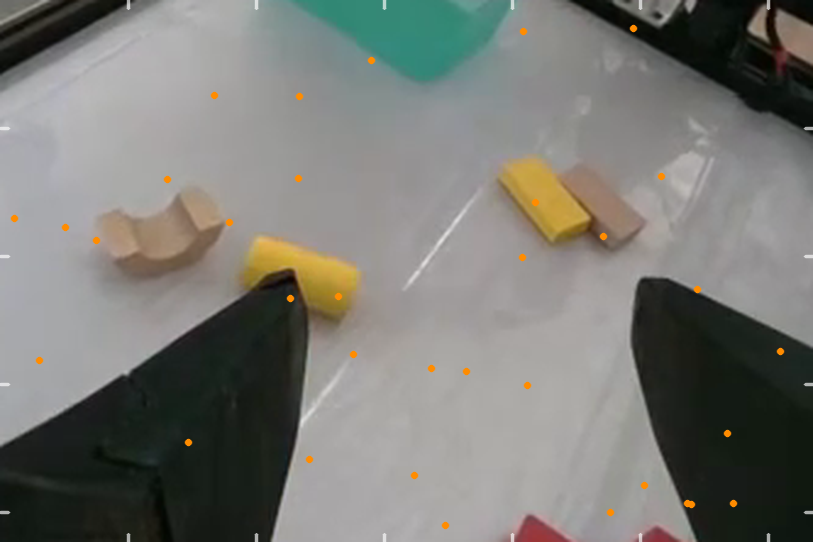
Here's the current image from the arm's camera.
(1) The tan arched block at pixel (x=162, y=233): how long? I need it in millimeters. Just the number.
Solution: 61
